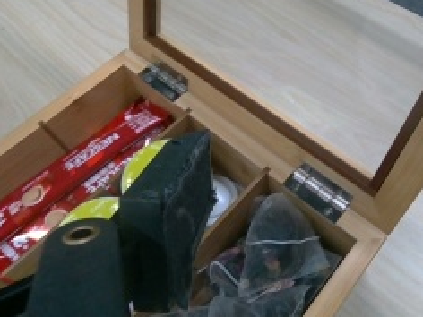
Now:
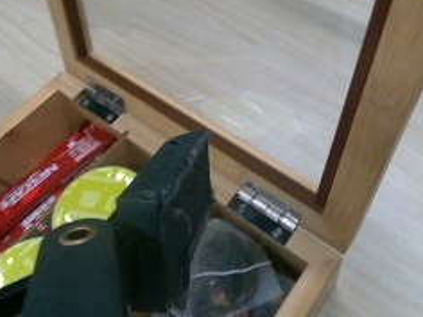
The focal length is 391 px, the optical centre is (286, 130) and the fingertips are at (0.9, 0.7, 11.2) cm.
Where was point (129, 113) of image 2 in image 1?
[191, 93]
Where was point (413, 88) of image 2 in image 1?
out of view
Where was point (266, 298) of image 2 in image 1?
[312, 269]
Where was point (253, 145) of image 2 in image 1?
[310, 131]
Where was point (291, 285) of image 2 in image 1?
[338, 259]
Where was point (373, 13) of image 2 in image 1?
out of view
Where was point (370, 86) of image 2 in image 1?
out of view
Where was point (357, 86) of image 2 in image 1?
out of view
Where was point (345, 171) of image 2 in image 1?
[406, 158]
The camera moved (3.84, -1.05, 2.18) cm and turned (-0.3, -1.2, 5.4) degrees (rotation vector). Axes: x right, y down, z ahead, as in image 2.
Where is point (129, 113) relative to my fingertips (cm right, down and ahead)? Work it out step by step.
Same point in image 1: (191, 93)
Lens distortion: small
Without the rotation = (191, 93) rotated by (0.3, 1.2, -5.4) degrees = (196, 100)
Parallax in x = 196 − 129 = 67 px
Pixels from centre = 196 − 286 = -90 px
Depth = (focal length × move right − pixels from centre × move ahead) ÷ parallax = (391 × 3.84 − (-90) × 2.18) ÷ 67 = (1501.44 − (-196.2)) ÷ 67 = 1697.64 ÷ 67 = 25.3 cm
Right of the camera = (x − centre x) × depth ÷ focal length = (129 − 286) × 25.3 ÷ 391 = -10.2 cm
Down from the camera = (y − centre y) × depth ÷ focal length = (113 − 130) × 25.3 ÷ 391 = -1.1 cm
From the fingertips = (right, down, depth) − fingertips = (-10.2, -1.1, 25.3) − (0.9, 0.7, 11.2) = (-11.1, -1.8, 14.1) cm
Between the fingers? no
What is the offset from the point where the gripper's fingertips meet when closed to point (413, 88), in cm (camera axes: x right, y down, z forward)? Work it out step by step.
Same point in image 1: out of view, so can't triangulate
Depth by eye ≈ 13.2 cm
Right of the camera = (x − centre x) × depth ÷ focal length = (413 − 286) × 13.2 ÷ 391 = 4.3 cm
Down from the camera = (y − centre y) × depth ÷ focal length = (88 − 130) × 13.2 ÷ 391 = -1.4 cm
From the fingertips = (right, down, depth) − fingertips = (4.3, -1.4, 13.2) − (0.9, 0.7, 11.2) = (3.4, -2.1, 2.0) cm
Between the fingers? no
